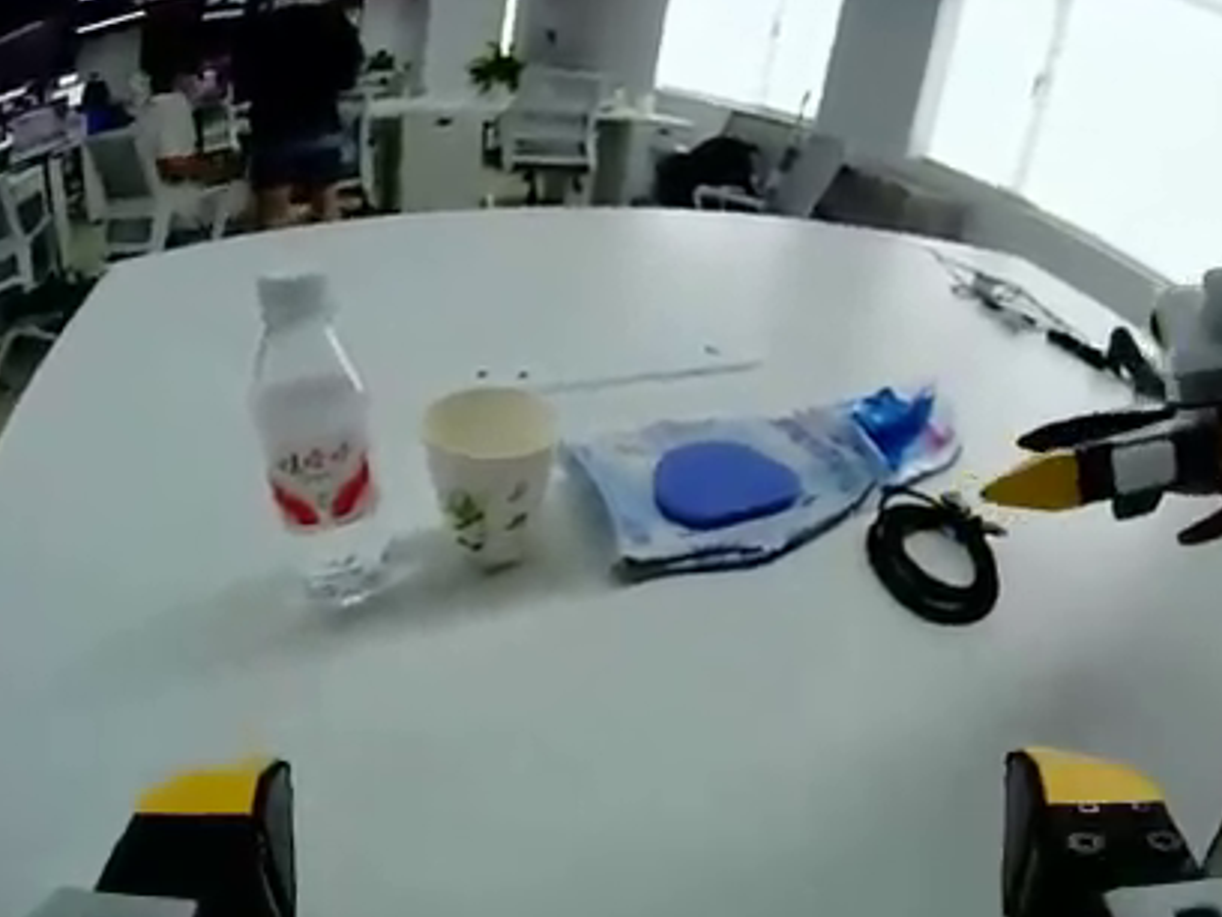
Quick check: width of the paper cup?
A. 8.3 cm
B. 5.8 cm
C. 2.9 cm
D. 4.1 cm
B.

Report the depth value at the paper cup.
A. 20.8 cm
B. 92.1 cm
C. 34.2 cm
D. 56.1 cm
C.

How long is the paper cup from one end to the other?
A. 38.2 cm
B. 9.8 cm
C. 19.3 cm
B.

